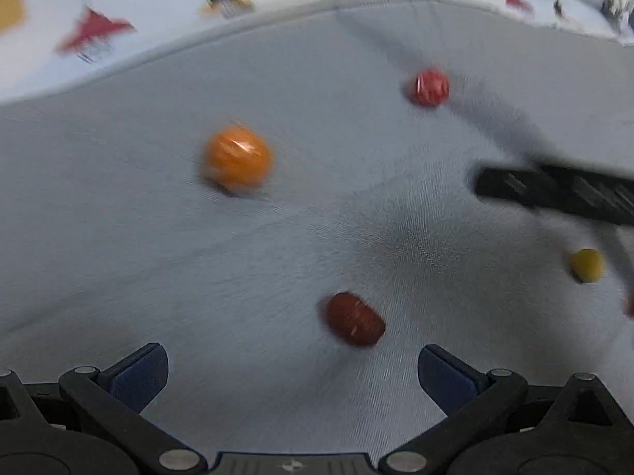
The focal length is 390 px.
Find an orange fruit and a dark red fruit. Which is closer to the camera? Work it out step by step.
Orange fruit: pixel (237, 161), depth ~ 21.5 cm
Dark red fruit: pixel (354, 319), depth ~ 19.3 cm
Comparison: 19.3 < 21.5
Closer to the camera: dark red fruit
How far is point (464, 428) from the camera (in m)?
0.068
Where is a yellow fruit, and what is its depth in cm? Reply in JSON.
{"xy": [587, 265], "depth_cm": 22.3}
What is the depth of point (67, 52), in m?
0.285
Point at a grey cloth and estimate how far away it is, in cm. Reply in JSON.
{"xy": [48, 244], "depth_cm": 20.4}
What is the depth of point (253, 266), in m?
0.212
